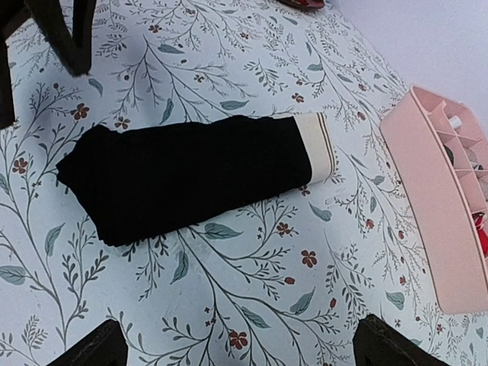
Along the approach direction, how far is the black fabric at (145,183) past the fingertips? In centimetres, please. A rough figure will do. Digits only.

12

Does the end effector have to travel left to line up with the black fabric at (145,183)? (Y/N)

Y.

